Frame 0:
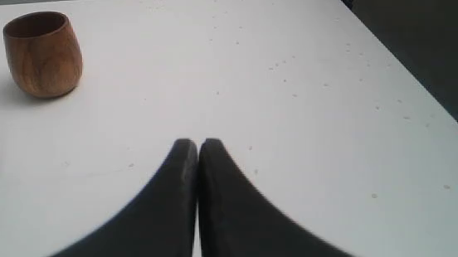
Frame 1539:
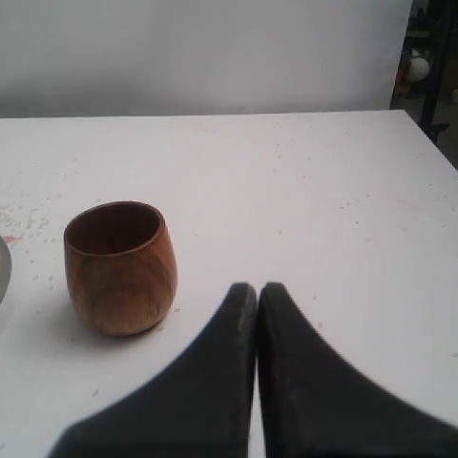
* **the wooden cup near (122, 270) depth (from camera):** 31.0 centimetres.
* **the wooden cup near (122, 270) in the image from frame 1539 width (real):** 7.5 centimetres.
